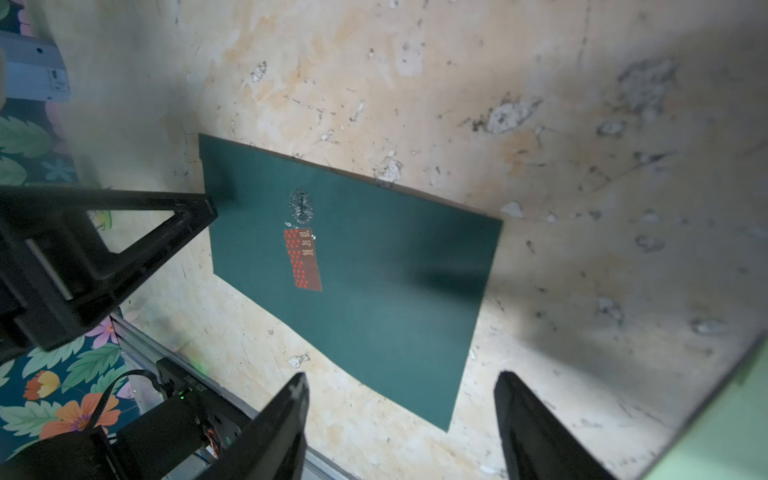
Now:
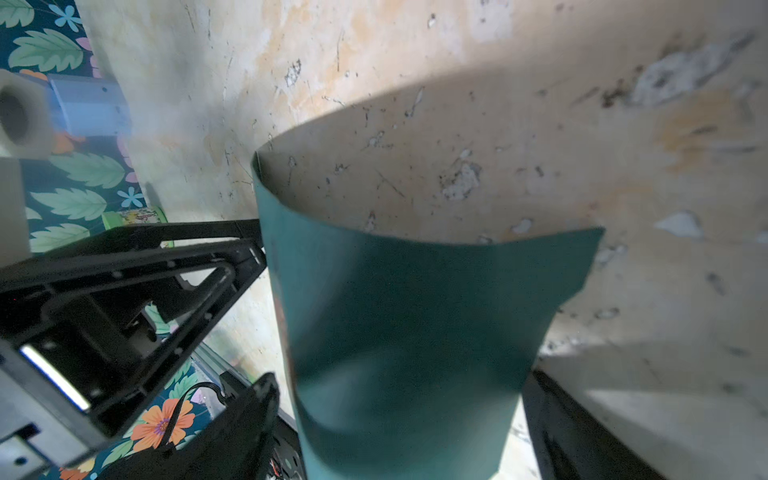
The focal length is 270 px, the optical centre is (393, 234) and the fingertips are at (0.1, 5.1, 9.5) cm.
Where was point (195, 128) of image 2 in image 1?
[151, 104]
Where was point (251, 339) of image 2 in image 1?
[197, 319]
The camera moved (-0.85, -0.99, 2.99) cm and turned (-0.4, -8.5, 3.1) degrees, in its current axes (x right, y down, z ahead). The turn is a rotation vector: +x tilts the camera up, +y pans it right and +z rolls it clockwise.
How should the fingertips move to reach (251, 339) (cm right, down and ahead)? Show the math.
Match in image 1: (197, 319)
Lens distortion: small, but non-square pixels can throw off triangulation
Depth by eye: about 25.9 cm
Right of the camera: about -13.8 cm
Down from the camera: about 9.4 cm
Offset = (right, down, depth) - fingertips = (-13.8, 9.4, 25.9) - (0.1, 5.1, 9.5) = (-13.9, 4.3, 16.4) cm
Between the fingers? no
